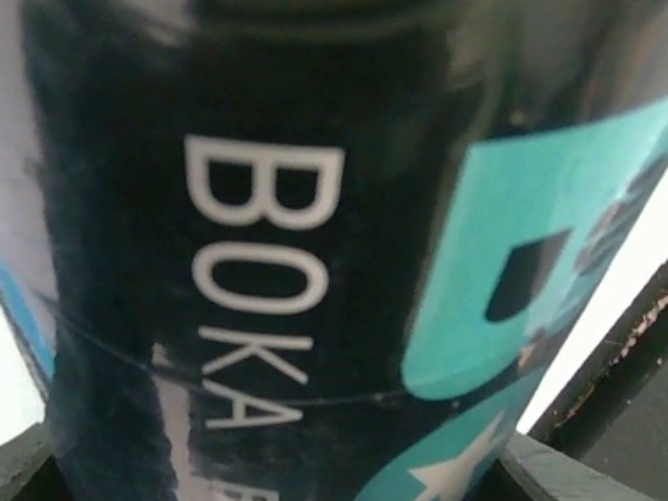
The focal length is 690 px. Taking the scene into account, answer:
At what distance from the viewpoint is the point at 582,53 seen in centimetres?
4.6

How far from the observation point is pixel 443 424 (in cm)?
7.2

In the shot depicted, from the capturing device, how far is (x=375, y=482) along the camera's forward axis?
7.5 centimetres

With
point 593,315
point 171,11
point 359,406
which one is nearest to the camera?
point 171,11

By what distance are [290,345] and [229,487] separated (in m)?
0.025

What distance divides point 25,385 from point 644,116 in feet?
0.917

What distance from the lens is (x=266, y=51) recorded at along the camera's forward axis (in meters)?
0.044

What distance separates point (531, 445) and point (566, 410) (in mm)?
169

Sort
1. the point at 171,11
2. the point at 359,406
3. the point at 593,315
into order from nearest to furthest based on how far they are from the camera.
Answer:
the point at 171,11, the point at 359,406, the point at 593,315

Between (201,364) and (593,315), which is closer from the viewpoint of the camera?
(201,364)

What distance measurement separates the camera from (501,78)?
0.151ft

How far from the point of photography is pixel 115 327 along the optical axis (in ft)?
0.203

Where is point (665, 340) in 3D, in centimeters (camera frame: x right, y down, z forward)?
(11.7, 3.2, 24.9)

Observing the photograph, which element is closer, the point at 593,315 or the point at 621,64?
the point at 621,64

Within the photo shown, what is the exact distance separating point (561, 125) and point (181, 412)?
4.4 centimetres

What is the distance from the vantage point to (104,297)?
0.060 m

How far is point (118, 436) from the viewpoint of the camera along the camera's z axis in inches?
2.95

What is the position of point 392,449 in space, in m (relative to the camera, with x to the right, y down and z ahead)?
(0.006, 0.021, 0.072)

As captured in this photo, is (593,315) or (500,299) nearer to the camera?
(500,299)

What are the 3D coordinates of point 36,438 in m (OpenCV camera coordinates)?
(-0.047, 0.029, 0.102)

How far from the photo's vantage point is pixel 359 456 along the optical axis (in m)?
0.071

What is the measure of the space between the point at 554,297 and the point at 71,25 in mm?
46
